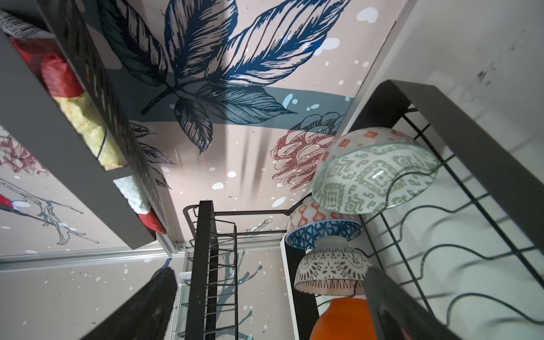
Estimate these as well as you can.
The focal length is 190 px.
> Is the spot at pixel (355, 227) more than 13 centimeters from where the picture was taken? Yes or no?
yes
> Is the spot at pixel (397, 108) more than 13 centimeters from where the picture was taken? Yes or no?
yes
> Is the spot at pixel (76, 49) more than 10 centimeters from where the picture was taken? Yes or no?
yes
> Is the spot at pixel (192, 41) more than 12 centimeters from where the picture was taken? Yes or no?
yes
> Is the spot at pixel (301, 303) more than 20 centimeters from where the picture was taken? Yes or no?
yes
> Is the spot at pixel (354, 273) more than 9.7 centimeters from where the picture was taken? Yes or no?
yes
